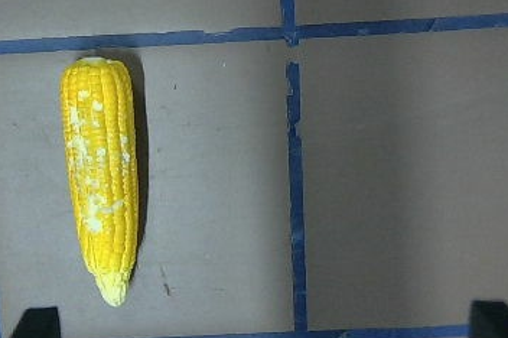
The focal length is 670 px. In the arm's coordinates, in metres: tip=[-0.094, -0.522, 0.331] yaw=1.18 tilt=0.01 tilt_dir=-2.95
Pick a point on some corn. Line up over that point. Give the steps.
Corn: pixel (95, 93)
Where the gripper would land: (231, 112)
Gap right in the picture ≈ -0.089 m
Gap up in the picture ≈ 0.023 m
Picture right, in the arm's axes = (cos(yaw), sin(yaw)) = (cos(1.18), sin(1.18)) = (0.381, 0.925)
Picture up, in the arm's axes = (-sin(yaw), cos(yaw)) = (-0.925, 0.381)
Move = gap right * picture right + gap up * picture up = -0.089 * (0.381, 0.925) + 0.023 * (-0.925, 0.381) = (-0.055, -0.074) m
Goal = tip + move = (-0.094, -0.522) + (-0.055, -0.074) = (-0.149, -0.596) m
Distance to move = sqrt((-0.055)^2 + (-0.074)^2) = 0.092 m
Lined up before the move (within 0.02 m)? 0.092 >= 0.02, so no
